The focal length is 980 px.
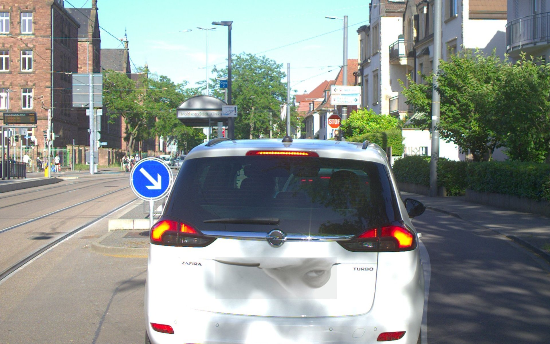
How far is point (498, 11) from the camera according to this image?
49.5 m

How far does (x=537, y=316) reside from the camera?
9.82 meters

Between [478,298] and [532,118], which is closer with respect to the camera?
[478,298]

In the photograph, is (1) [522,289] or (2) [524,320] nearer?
(2) [524,320]

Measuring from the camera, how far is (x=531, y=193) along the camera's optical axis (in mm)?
25186

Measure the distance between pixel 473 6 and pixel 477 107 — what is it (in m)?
17.0

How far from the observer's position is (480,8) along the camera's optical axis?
163ft

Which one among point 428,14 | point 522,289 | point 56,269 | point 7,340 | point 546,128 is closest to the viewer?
point 7,340

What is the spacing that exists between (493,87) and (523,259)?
52.8 ft

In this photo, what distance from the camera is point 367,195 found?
232 inches

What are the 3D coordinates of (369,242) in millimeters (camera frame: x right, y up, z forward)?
(571, -430, 5783)

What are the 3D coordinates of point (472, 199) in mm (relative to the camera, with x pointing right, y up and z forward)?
(6413, -983, 31566)

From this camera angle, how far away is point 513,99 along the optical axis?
1149 inches

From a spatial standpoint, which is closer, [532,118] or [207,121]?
[532,118]

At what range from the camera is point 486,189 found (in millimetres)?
29570

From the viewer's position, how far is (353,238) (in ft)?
19.2

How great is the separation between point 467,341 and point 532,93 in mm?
21505

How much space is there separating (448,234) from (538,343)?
1104 centimetres

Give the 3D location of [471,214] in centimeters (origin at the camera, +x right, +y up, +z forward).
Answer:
(509, -118, 2520)

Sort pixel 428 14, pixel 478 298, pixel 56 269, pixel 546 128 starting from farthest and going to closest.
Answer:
1. pixel 428 14
2. pixel 546 128
3. pixel 56 269
4. pixel 478 298

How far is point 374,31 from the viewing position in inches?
2952

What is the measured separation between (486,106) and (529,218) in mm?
7593

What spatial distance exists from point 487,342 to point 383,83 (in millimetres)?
62625
